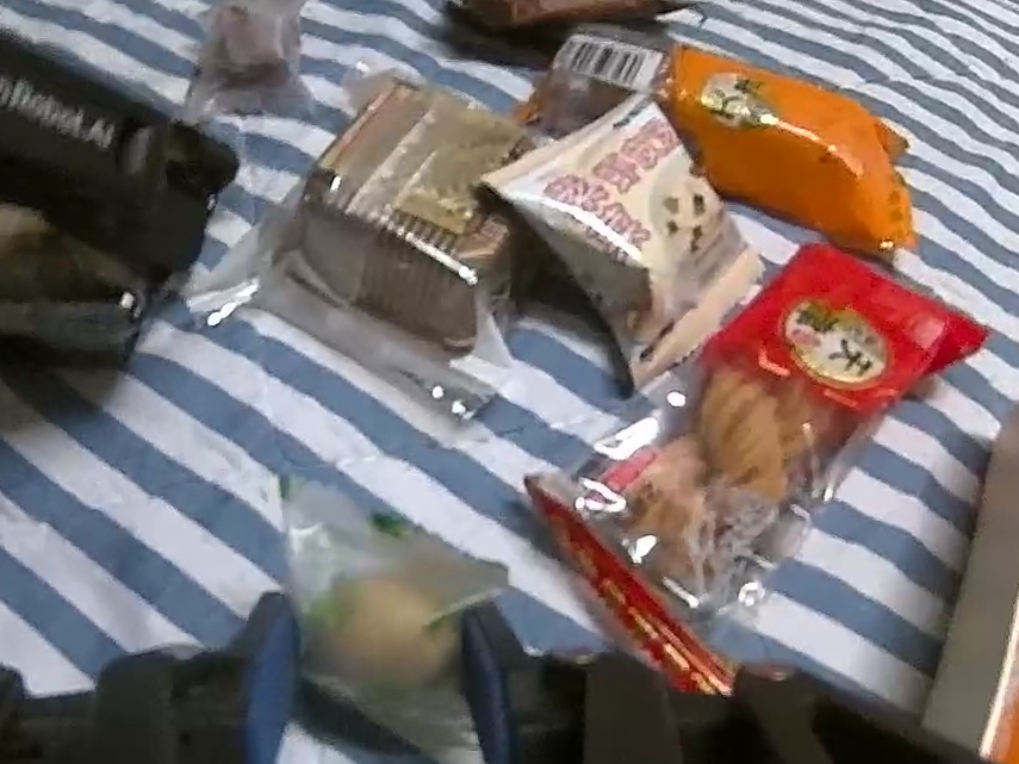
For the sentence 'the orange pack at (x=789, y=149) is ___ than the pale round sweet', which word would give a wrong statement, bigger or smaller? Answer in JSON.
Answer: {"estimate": "smaller"}
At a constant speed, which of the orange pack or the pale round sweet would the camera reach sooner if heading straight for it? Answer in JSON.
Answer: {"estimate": "the pale round sweet"}
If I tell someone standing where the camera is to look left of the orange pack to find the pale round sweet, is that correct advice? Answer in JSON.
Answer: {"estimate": "yes"}
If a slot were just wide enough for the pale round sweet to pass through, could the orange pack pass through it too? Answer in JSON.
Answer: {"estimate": "no"}
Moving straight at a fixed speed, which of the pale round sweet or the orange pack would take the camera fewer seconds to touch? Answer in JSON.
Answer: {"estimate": "the pale round sweet"}
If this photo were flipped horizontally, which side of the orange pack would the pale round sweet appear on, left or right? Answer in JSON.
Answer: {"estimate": "right"}
